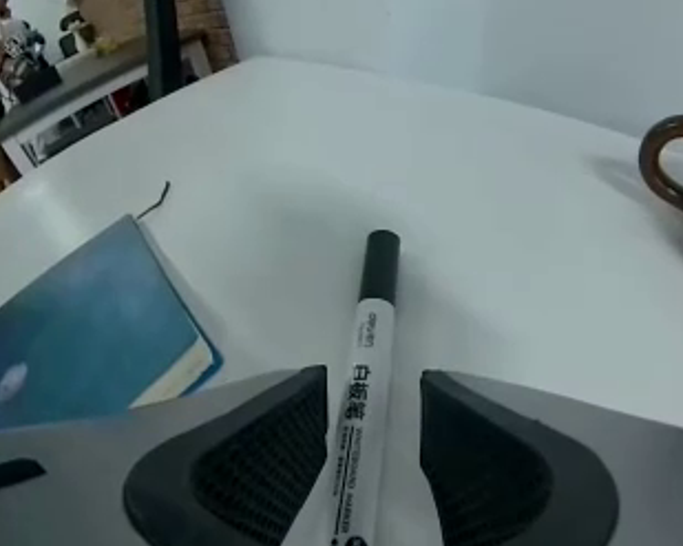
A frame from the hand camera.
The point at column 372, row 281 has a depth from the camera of 14.0 centimeters.
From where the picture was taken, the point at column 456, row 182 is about 19.3 centimeters away.
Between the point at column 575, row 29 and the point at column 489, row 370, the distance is 42.4 centimeters.
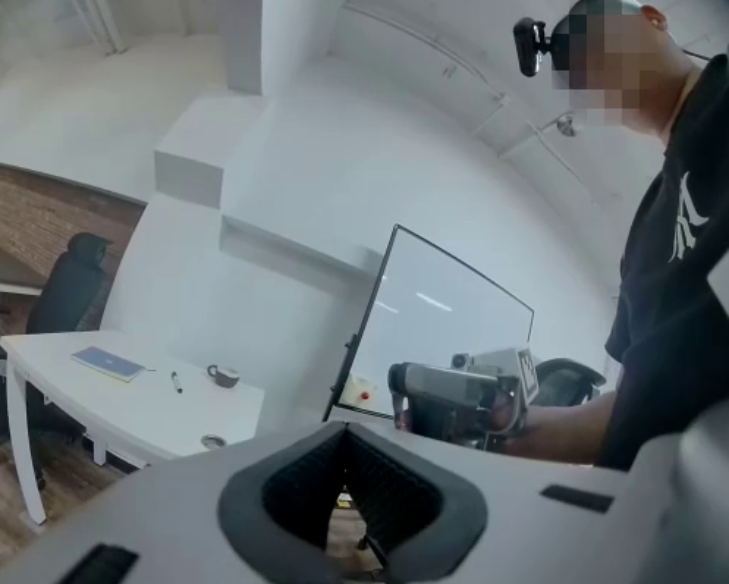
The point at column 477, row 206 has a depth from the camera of 157.9 centimeters.
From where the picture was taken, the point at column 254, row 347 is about 105.6 centimeters away.
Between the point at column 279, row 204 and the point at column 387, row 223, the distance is 60.5 centimeters.
